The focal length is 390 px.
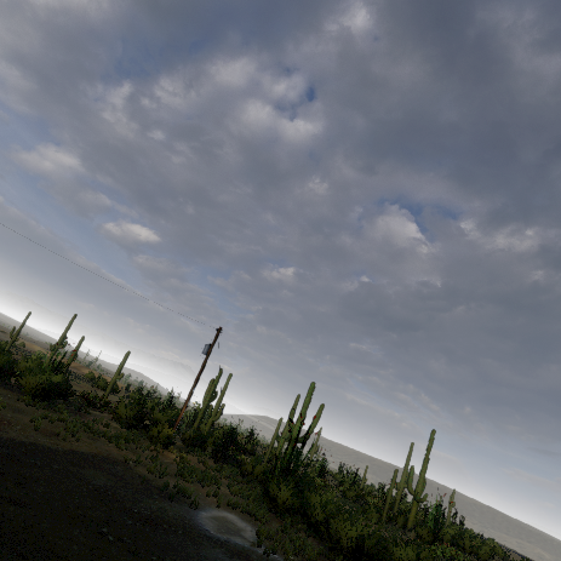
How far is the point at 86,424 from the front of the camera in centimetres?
1857

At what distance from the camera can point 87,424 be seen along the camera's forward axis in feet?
60.9

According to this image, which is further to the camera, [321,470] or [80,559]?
[321,470]

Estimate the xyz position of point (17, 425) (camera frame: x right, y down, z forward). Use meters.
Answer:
(-9.57, 5.34, 13.55)

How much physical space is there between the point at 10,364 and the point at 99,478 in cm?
1272

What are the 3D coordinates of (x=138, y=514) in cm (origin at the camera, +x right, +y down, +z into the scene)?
(-374, 618, 982)

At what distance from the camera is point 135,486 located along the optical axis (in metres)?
12.6

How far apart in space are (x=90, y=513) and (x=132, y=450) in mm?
11148

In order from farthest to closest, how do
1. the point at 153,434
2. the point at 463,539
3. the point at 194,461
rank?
the point at 463,539 → the point at 194,461 → the point at 153,434

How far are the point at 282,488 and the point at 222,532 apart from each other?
289 inches

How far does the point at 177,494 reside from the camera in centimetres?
1397

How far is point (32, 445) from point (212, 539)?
6379 mm

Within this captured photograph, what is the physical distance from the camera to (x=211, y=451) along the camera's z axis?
26926 mm

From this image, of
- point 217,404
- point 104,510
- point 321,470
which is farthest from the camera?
point 321,470

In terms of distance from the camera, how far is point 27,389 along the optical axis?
1847cm

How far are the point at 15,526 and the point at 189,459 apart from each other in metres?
16.2

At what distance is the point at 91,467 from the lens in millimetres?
12559

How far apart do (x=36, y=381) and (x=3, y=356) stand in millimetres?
3094

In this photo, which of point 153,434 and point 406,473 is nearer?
point 153,434

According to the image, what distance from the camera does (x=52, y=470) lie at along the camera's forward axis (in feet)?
33.4

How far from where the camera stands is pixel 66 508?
813cm

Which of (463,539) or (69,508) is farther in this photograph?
(463,539)

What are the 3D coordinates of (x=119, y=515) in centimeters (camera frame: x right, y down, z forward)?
(-397, 580, 915)
